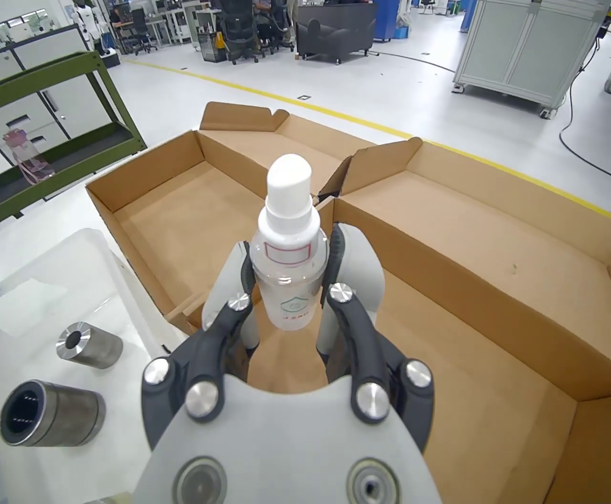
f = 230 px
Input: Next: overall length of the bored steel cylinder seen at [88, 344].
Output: 6.2 cm
